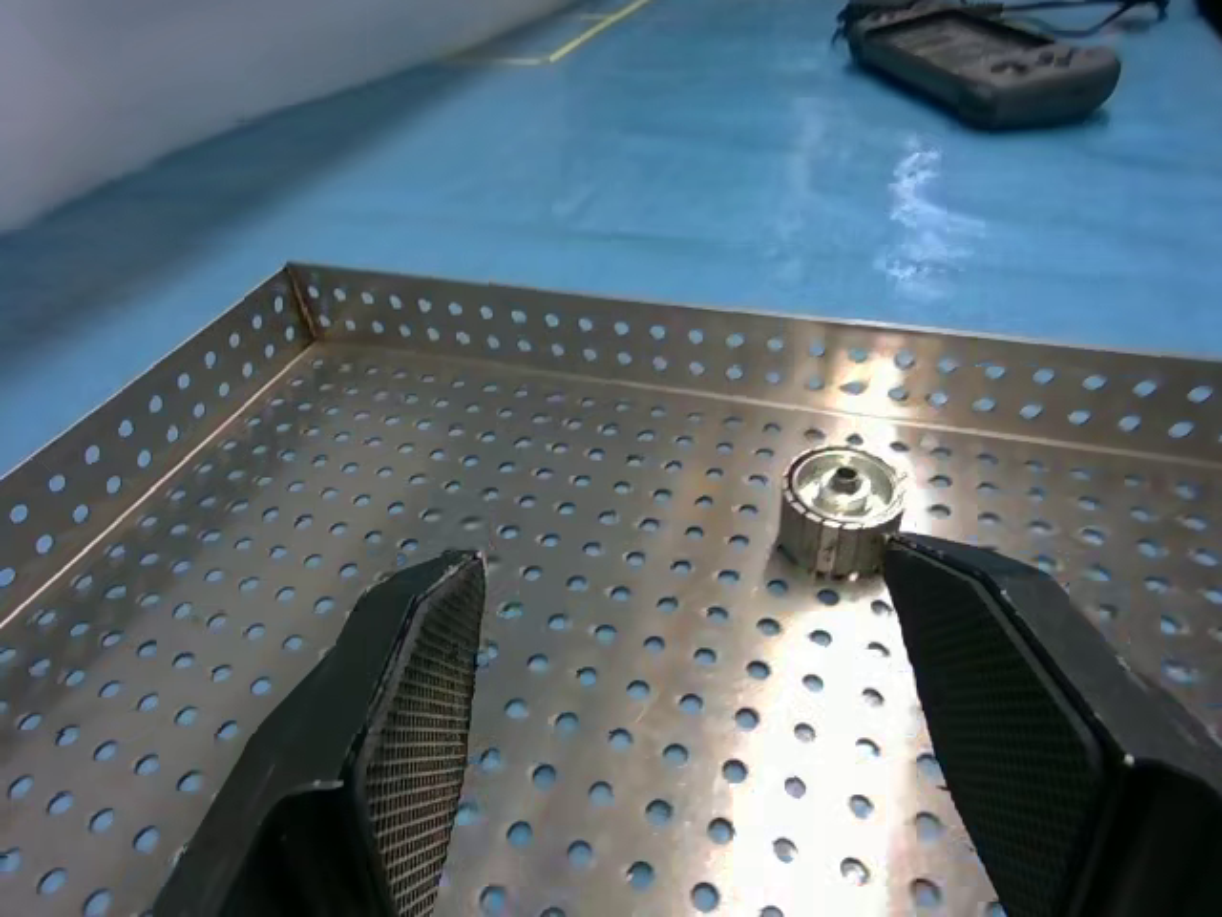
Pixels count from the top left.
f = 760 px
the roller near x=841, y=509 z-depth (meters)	0.213
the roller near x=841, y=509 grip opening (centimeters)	3.3
